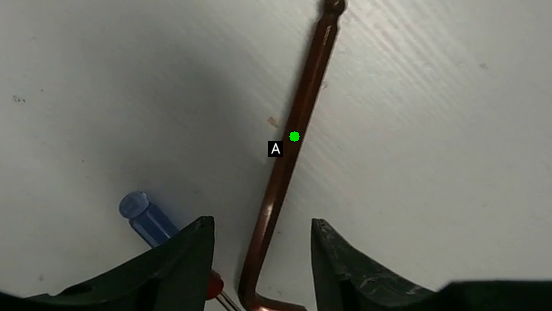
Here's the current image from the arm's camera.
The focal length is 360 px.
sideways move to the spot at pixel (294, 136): Right by 1.5 cm
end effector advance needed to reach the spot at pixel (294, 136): 4.7 cm
